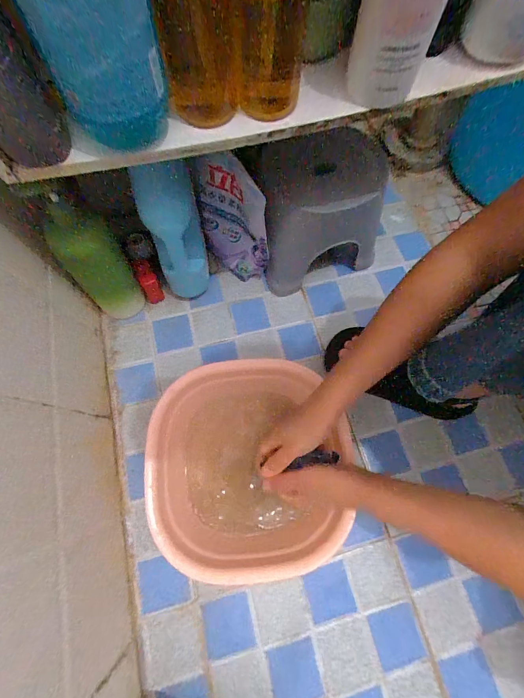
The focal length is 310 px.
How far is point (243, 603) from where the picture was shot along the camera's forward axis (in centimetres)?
44.8

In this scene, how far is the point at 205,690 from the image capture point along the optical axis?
40.9cm

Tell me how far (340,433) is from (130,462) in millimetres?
353

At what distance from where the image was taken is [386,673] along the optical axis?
41.8 cm

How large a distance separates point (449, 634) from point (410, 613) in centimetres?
5.8

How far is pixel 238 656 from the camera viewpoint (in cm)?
42.4

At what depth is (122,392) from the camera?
53.4 centimetres

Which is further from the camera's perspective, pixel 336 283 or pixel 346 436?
pixel 336 283

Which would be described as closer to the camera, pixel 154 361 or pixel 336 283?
pixel 154 361

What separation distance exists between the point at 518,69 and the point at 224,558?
0.645 metres

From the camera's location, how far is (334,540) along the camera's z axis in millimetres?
387

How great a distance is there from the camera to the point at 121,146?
277mm

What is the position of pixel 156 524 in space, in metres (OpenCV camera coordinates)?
(-0.135, 0.224, 0.391)

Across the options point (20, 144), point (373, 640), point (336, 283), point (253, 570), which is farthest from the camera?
point (336, 283)

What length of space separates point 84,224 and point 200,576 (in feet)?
1.600

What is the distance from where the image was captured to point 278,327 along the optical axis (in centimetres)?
58.9

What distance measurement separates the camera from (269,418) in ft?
1.665

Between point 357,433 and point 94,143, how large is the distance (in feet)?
1.704

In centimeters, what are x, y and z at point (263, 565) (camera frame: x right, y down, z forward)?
(0.2, 27.1, 38.4)

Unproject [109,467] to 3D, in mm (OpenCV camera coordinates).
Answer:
(-246, 192, 495)

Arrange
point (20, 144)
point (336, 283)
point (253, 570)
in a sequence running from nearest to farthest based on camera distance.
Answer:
point (20, 144) → point (253, 570) → point (336, 283)

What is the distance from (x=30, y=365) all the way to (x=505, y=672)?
2.702 feet

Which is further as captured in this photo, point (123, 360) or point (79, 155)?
point (123, 360)
